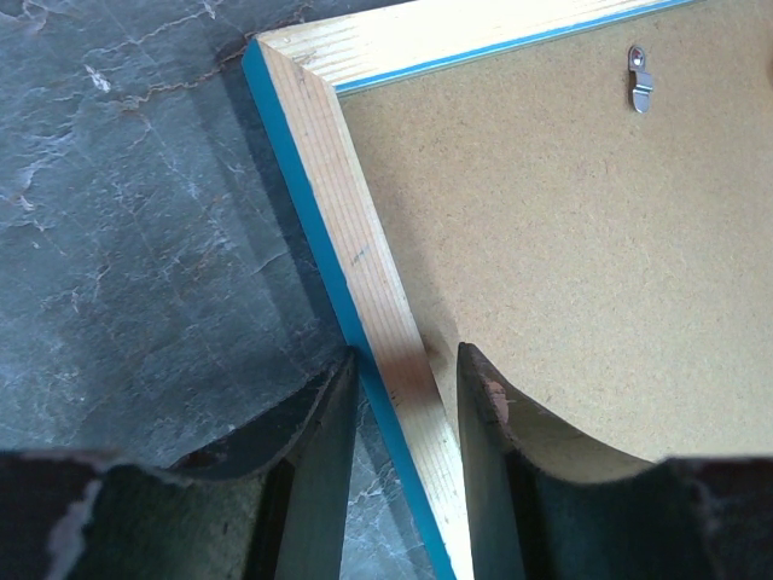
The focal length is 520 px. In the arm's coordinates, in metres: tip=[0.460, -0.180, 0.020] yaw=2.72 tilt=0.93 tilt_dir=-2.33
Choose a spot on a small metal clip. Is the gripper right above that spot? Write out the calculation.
Small metal clip: at (635, 54)
Spot straight below the gripper: (404, 357)
Offset right in the picture ≈ 0.087 m
Offset up in the picture ≈ 0.099 m
Picture right, in the arm's axes = (cos(yaw), sin(yaw)) = (cos(2.72), sin(2.72)) = (-0.912, 0.409)
Picture up, in the arm's axes = (-sin(yaw), cos(yaw)) = (-0.409, -0.912)
Move = offset right × picture right + offset up × picture up = 0.087 × (-0.912, 0.409) + 0.099 × (-0.409, -0.912) = (-0.120, -0.055) m
Target = tip + move = (0.460, -0.180) + (-0.120, -0.055) = (0.340, -0.235) m
Length of the move = √((-0.120)² + (-0.055)²) = 0.132 m
Lined up (within 0.02 m)? 0.132 ≥ 0.02, so no
